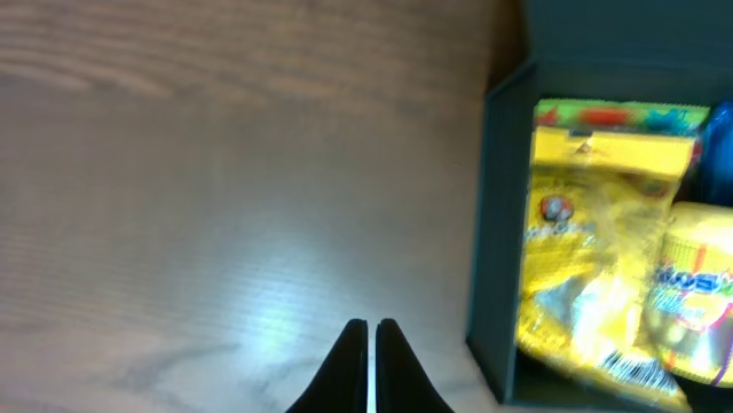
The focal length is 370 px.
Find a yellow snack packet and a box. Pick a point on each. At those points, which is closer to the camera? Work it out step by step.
Yellow snack packet: pixel (607, 173), depth ≈ 22.5 cm
Box: pixel (643, 51), depth ≈ 18.3 cm
Comparison: 18.3 < 22.5
Closer: box
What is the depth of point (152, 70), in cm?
26.7
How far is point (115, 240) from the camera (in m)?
0.277
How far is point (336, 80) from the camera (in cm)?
26.5
